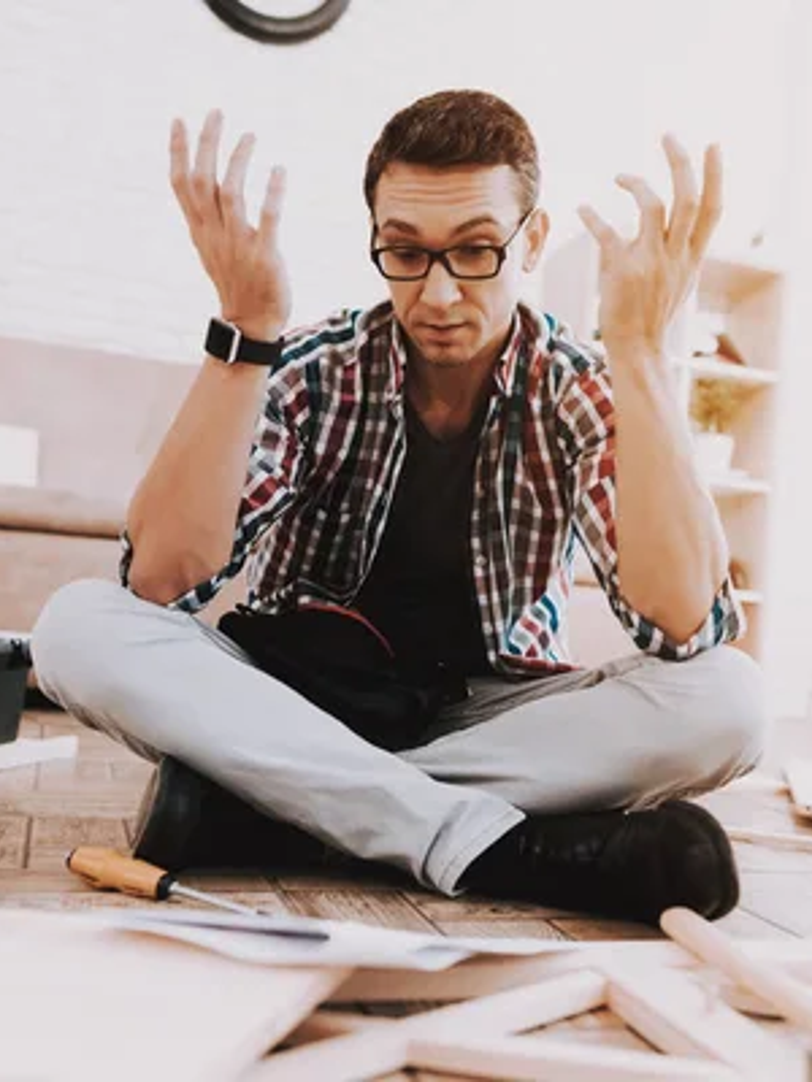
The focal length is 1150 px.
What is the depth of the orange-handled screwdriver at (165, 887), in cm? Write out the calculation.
Opposite edges: (68, 869), (263, 911)
Actual span across the view ≈ 17.5 cm
Span in the image = sqrt((263 - 68)^2 + (911 - 869)^2) = 199 px
Depth = focal length * actual span / span in the image = 1150 * 17.5 / 199 = 101.1 cm
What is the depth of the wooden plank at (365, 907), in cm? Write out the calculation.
Opposite edges: (277, 897), (427, 917)
Actual span across the view ≈ 13.6 cm
Span in the image = sqrt((427 - 277)^2 + (917 - 897)^2) = 151 px
Depth = focal length * actual span / span in the image = 1150 * 13.6 / 151 = 103.6 cm
